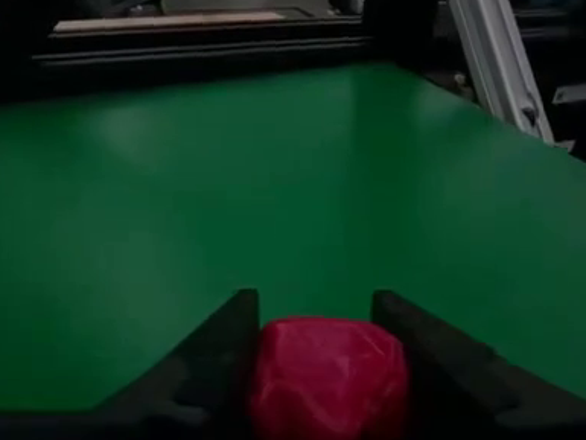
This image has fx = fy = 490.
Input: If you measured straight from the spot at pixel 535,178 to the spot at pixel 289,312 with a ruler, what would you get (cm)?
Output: 11.7 cm.
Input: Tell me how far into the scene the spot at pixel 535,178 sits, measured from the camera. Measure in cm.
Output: 18.5 cm.
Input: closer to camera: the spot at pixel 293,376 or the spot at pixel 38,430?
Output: The spot at pixel 38,430.
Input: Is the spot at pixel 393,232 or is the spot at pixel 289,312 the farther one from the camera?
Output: The spot at pixel 393,232.
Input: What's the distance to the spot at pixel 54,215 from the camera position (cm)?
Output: 15.2 cm.
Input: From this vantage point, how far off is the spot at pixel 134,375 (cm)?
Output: 10.4 cm.
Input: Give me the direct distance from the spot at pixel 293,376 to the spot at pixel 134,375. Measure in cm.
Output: 4.5 cm.
